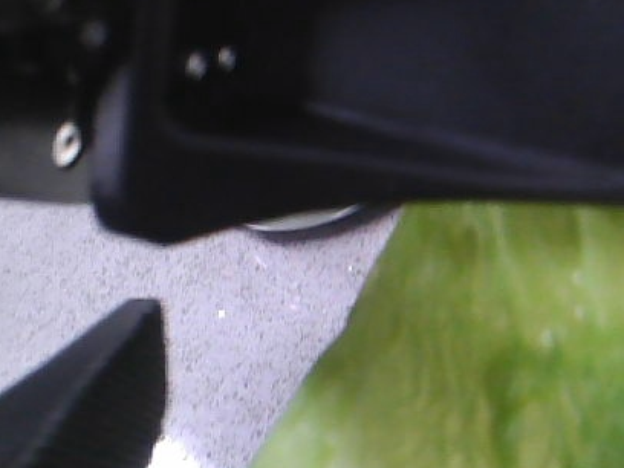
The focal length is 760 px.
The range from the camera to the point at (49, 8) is 3 inches.
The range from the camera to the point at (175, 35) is 3 inches.
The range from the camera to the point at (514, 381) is 4 inches.
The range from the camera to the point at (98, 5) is 3 inches.
